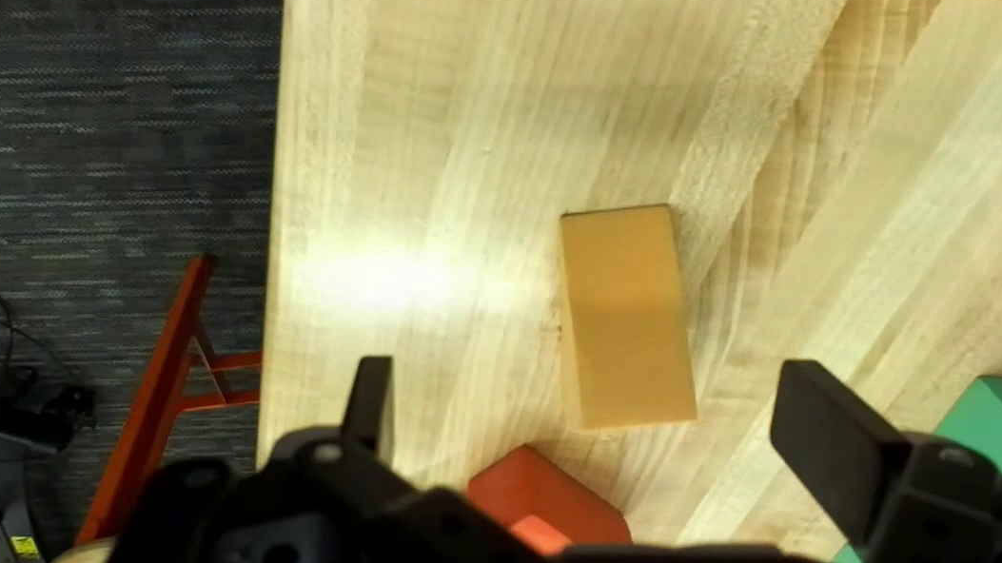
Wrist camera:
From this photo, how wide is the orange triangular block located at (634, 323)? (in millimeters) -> About 40 millimeters across.
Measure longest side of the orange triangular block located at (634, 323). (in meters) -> Approximately 0.073 meters.
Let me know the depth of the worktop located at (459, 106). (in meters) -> Estimated at 0.220 meters.
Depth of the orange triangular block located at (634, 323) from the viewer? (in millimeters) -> Roughly 232 millimeters.
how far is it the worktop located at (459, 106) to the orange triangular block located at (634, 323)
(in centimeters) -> Approximately 9.1 centimeters.
